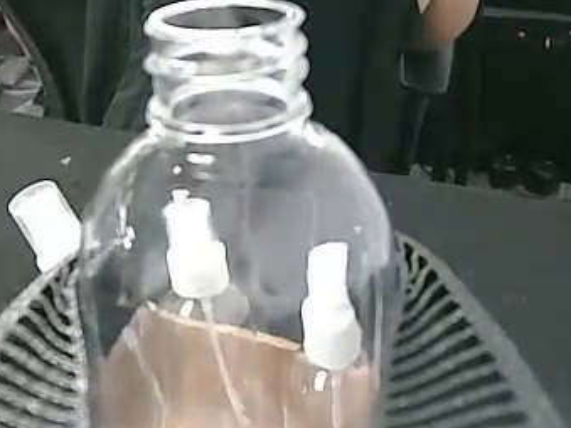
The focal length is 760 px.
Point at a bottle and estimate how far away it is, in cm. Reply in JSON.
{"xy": [206, 221], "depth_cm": 10.4}
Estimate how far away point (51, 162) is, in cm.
58.1
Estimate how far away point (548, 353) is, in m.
0.376
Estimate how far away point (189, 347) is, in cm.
10.4
